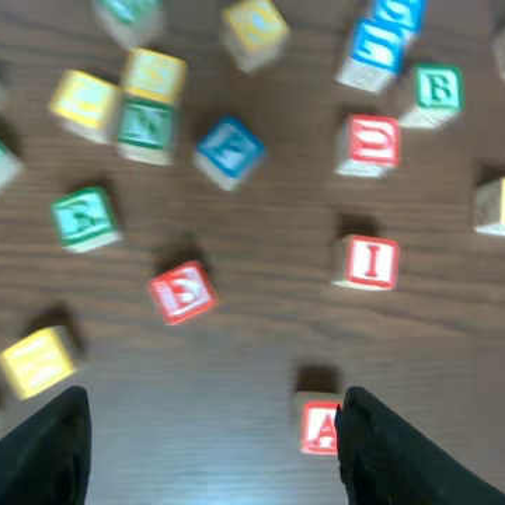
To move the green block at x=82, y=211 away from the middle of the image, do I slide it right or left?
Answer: Left.
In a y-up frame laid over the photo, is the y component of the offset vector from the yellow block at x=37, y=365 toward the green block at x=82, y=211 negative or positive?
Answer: Positive.
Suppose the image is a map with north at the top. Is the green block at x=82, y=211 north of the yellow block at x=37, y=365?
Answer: Yes.
